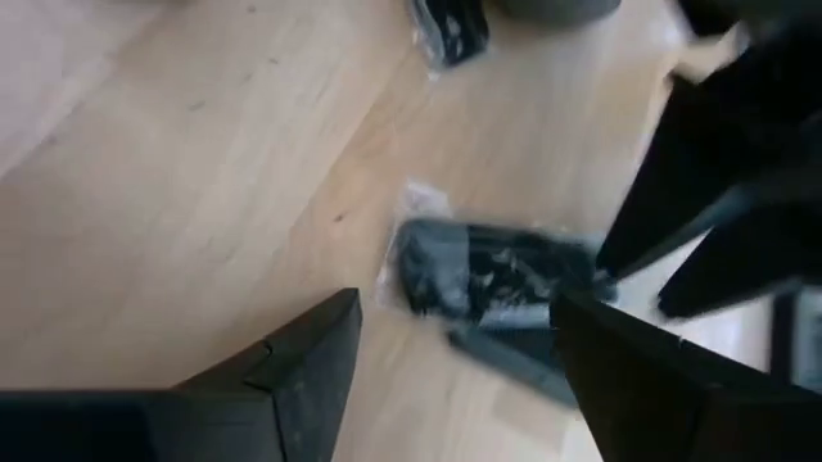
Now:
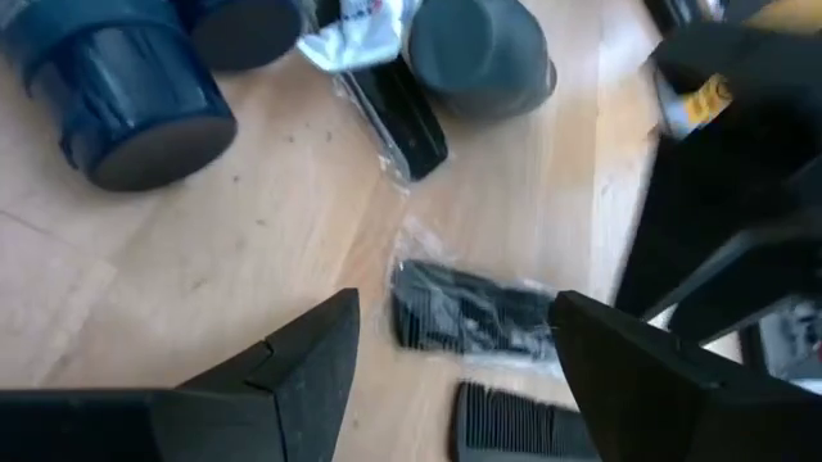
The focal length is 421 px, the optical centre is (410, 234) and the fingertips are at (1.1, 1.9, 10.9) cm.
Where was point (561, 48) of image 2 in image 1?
out of view
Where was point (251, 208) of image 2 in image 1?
[264, 44]
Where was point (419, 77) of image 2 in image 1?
out of view
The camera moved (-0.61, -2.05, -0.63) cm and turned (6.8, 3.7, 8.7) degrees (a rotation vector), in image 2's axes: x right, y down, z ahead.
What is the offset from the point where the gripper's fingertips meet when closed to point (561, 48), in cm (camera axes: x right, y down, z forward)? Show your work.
Same point in image 1: out of view, so can't triangulate
Estimated depth ≈ 29.7 cm
Right of the camera ≈ 10.8 cm
Down from the camera ≈ -13.3 cm
From the fingertips = (right, down, depth) - fingertips = (10.8, -13.3, 29.7) - (1.1, 1.9, 10.9) = (9.7, -15.2, 18.8) cm
Is that point where the fingertips would close? no
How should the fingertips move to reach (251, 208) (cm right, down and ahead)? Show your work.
Same point in image 1: (264, 44)
Lens distortion: small
With the camera's turn undone = (264, 44) rotated by (-6.8, -3.7, -8.7) degrees = (217, 122)
Disparity in y = 122 - 208 = -86 px
Pixels from centre = 122 - 234 = -112 px
Depth = (focal length · move down - pixels from centre · move ahead) / disparity = (421 · (-2.05) - (-112) · (-0.63)) / (-86) = (-863.05 - 70.56) / (-86) = -933.61 / (-86) = 10.9 cm
Right of the camera = (x - centre x) · depth / focal length = (251 - 410) · 10.9 / 421 = -4.1 cm
Down from the camera = (y - centre y) · depth / focal length = (208 - 234) · 10.9 / 421 = -0.7 cm
From the fingertips = (right, down, depth) - fingertips = (-4.1, -0.7, 10.9) - (1.1, 1.9, 10.9) = (-5.2, -2.6, 0.0) cm
Is that point where the fingertips would close? no
